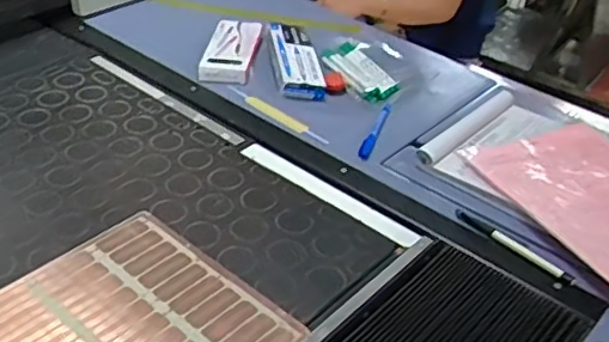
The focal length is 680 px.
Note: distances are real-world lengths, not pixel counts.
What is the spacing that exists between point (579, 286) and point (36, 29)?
92.5cm

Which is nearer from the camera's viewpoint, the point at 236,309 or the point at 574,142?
the point at 236,309

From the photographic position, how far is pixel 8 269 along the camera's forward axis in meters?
0.675

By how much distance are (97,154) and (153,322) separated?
0.305 meters

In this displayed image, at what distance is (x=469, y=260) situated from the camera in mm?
735

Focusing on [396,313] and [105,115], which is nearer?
[396,313]

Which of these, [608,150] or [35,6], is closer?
[608,150]

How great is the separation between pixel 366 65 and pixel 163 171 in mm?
439

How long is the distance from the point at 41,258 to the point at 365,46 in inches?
26.29

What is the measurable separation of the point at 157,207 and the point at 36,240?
132 mm

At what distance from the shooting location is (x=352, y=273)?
0.708 metres

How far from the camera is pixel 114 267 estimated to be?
694 millimetres

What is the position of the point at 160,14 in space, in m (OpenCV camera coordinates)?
(-0.254, -0.276, 1.194)

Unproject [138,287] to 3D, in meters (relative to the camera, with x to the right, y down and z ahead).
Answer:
(-0.167, 0.117, 0.674)

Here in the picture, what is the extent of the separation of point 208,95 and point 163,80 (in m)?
0.081

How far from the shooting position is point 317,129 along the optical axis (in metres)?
0.922

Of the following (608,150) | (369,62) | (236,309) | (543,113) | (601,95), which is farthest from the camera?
(601,95)

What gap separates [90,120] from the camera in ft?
2.971

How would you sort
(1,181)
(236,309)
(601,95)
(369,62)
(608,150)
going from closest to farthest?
(236,309) < (1,181) < (608,150) < (369,62) < (601,95)

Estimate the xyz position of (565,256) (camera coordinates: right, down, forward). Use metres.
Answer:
(0.280, 0.092, 0.729)

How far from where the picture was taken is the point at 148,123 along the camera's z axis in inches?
36.18

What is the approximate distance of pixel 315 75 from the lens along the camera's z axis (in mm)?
1051

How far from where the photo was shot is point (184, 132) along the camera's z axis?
2.972 ft
